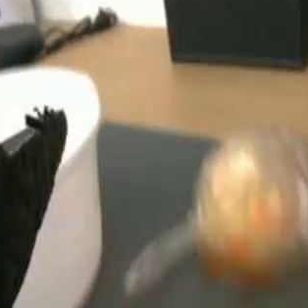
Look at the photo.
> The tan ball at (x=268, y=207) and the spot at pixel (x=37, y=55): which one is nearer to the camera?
the tan ball at (x=268, y=207)
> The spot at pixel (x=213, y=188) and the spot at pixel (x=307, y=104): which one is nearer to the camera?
the spot at pixel (x=213, y=188)
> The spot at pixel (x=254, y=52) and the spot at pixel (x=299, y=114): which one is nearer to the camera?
the spot at pixel (x=299, y=114)
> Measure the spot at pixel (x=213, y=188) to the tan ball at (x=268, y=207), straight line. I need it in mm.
44 mm
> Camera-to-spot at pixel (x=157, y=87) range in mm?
646 mm
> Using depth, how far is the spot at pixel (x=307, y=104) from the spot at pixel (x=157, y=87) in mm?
210 mm
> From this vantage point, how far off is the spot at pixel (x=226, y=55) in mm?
643 mm
